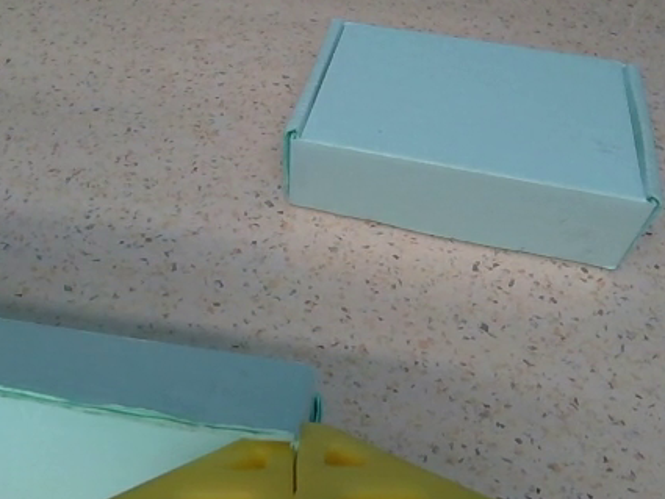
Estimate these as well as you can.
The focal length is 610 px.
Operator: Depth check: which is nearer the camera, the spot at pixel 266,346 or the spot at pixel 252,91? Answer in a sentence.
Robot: Pretty sure it's the spot at pixel 266,346.
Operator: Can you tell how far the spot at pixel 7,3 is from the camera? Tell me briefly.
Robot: About 39.9 cm from the camera.
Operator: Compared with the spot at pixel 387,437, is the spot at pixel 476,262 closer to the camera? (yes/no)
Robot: No
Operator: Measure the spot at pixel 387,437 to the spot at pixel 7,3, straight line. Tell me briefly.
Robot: Looks like 38.3 cm.
